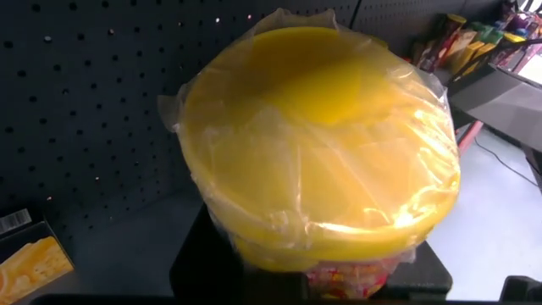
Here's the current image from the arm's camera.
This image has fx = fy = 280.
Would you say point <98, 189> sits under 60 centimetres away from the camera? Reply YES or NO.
YES
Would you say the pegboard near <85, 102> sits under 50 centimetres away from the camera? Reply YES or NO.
YES
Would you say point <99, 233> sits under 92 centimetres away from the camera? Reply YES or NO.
YES
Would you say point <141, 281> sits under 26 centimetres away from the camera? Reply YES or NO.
NO
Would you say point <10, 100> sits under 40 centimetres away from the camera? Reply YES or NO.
YES
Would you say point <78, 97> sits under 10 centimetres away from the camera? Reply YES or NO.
NO
